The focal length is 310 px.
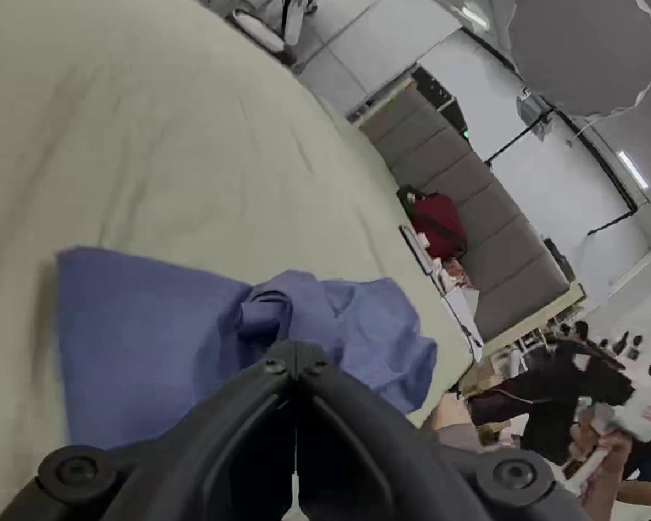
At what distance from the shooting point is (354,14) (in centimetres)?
264.5

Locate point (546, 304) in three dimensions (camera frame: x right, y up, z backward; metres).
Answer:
(0.737, -0.175, -0.895)

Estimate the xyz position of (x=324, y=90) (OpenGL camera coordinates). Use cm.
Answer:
(0.8, 172.2, -288.3)

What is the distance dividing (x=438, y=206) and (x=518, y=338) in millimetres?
535

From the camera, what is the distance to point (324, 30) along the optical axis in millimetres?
2844

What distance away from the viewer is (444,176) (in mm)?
1121

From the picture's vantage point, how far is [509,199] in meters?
0.981

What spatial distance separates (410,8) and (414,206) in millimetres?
2653

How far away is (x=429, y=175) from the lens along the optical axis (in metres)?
1.155

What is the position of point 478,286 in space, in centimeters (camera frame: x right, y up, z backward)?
(53.2, -10.5, -102.9)

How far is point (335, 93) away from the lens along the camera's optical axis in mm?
2813

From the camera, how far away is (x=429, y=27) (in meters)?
2.262

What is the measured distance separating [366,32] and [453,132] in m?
2.316

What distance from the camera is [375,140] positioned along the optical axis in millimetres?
1304

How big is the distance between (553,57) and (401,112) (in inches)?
35.05

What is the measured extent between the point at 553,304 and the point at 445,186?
58.0 centimetres

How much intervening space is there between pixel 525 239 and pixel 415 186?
1.539ft

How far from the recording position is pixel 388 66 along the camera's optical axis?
249.8 centimetres
